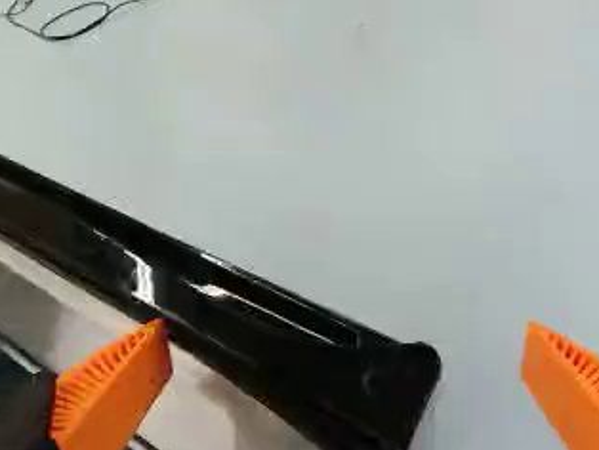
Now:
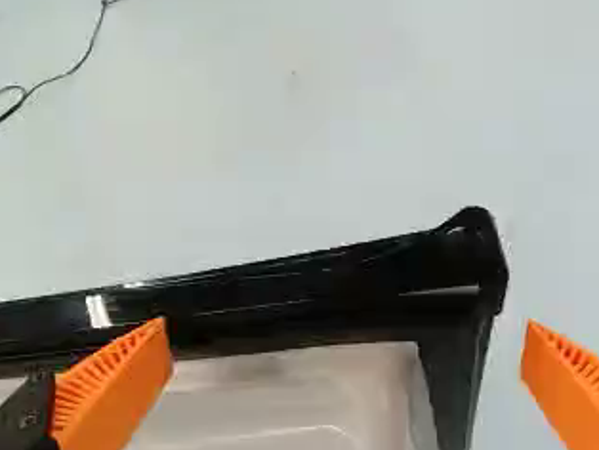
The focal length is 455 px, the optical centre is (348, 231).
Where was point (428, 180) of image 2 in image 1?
[473, 143]
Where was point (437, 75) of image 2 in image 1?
[503, 45]
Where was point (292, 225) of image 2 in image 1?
[336, 165]
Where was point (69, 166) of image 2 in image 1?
[140, 82]
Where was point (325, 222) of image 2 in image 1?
[367, 166]
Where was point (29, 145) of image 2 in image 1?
[106, 58]
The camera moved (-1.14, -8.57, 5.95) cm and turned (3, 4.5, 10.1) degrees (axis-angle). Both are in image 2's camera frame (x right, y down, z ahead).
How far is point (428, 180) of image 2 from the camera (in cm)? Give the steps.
Match in image 1: (473, 143)
Lens distortion: small
Corrected for the turn = (473, 143) rotated by (-3, -4.5, -10.1) degrees = (420, 152)
Shift in y = 152 − 180 = -28 px
Pixels from centre = 152 − 231 = -79 px
Depth = (focal length × move down − pixels from centre × move ahead) / shift = (455 × (-8.57) − (-79) × 5.95) / (-28) = (-3899.35 − (-470.05)) / (-28) = -3429.3 / (-28) = 122.5 cm
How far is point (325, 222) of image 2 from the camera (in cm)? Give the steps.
Match in image 1: (367, 166)
Lens distortion: small
Corrected for the turn = (367, 166) rotated by (-3, -4.5, -10.1) degrees = (322, 191)
Shift in y = 191 − 222 = -31 px
Pixels from centre = 191 − 231 = -40 px
Depth = (focal length × move down − pixels from centre × move ahead) / shift = (455 × (-8.57) − (-40) × 5.95) / (-31) = (-3899.35 − (-238)) / (-31) = -3661.35 / (-31) = 118.1 cm
